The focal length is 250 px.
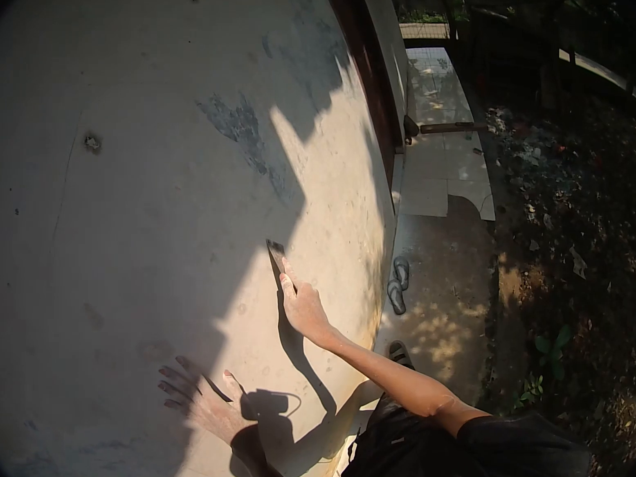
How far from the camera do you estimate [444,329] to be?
1.377m

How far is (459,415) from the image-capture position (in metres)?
0.246

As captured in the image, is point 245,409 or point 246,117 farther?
point 246,117

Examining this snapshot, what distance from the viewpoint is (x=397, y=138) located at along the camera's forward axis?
2.182 metres

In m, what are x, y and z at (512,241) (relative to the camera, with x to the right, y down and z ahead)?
(1.852, 0.023, 1.864)

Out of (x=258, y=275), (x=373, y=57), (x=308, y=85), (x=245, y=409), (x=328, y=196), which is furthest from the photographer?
(x=373, y=57)

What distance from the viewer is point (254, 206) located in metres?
0.425

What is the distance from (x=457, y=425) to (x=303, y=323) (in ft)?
0.943

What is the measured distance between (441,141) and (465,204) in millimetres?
815

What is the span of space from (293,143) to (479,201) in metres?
1.789

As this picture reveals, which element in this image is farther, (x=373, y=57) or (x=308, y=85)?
(x=373, y=57)

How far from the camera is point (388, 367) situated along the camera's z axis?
346mm

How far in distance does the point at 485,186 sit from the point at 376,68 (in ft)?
4.250

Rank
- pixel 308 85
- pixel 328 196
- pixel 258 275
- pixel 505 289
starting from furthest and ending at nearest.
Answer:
pixel 505 289, pixel 328 196, pixel 308 85, pixel 258 275

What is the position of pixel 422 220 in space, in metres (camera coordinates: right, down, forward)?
(0.807, -0.138, 1.821)

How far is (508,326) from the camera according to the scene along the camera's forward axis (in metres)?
1.499

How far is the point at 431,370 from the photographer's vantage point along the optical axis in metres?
1.248

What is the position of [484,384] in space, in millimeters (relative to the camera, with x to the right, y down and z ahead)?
(1001, 862, 1068)

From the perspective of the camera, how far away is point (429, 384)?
0.321 metres

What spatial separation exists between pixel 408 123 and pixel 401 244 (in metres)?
1.422

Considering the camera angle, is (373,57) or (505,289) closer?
(373,57)

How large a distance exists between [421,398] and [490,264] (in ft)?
4.978

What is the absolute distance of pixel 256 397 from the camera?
43.7 cm
